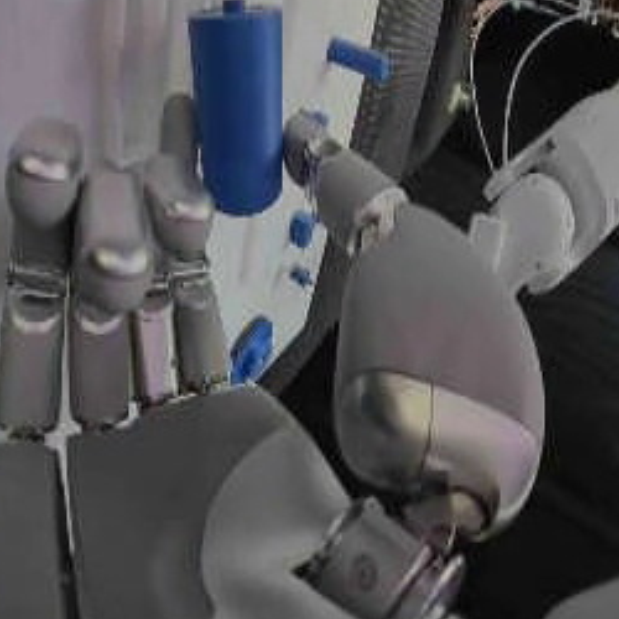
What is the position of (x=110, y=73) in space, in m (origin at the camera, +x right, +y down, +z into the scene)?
(-0.069, -0.065, 0.089)

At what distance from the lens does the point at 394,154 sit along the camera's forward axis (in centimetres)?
54.8

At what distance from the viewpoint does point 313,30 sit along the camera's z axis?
179 millimetres

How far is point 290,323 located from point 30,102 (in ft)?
1.151

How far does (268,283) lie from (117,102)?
203mm

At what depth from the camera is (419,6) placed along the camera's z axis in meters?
0.375

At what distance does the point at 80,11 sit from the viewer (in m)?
0.068

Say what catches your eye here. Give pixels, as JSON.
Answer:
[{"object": "blue cylinder", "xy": [236, 102]}]

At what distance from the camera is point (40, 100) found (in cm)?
7.2

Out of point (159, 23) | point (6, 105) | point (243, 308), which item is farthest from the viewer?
point (243, 308)

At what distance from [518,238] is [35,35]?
35.6cm

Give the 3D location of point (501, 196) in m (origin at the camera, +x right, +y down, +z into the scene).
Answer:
(0.194, -0.076, 0.301)

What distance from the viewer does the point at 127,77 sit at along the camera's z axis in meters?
0.095

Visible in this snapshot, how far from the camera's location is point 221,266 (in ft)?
0.701

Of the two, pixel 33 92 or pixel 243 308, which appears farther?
pixel 243 308

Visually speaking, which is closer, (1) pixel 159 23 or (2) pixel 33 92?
(2) pixel 33 92

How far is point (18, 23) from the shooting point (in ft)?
0.177
